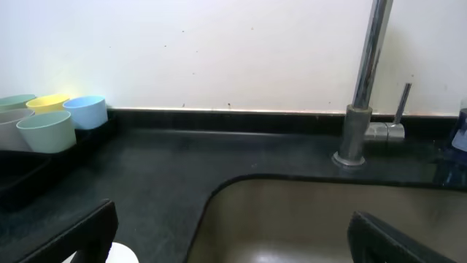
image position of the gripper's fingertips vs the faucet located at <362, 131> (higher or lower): lower
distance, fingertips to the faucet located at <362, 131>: 33.3 centimetres
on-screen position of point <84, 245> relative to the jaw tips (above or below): below
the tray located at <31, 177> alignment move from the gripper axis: left 28.9 centimetres / down 14.1 centimetres
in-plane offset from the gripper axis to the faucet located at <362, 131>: right 19.4 centimetres / down 9.5 centimetres
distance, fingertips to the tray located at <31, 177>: 37.3 centimetres
